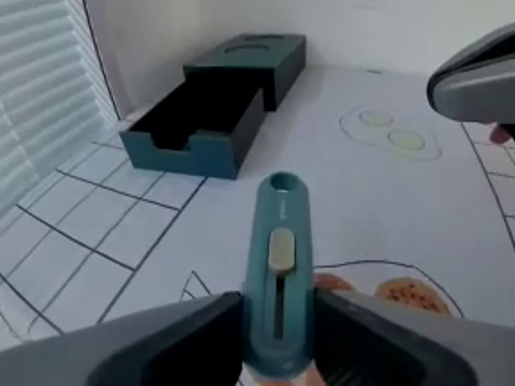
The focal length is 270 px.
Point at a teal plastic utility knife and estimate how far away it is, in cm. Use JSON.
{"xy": [280, 266], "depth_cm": 10.6}
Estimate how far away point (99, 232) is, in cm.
21.8
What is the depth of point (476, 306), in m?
0.148
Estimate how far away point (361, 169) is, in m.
0.274
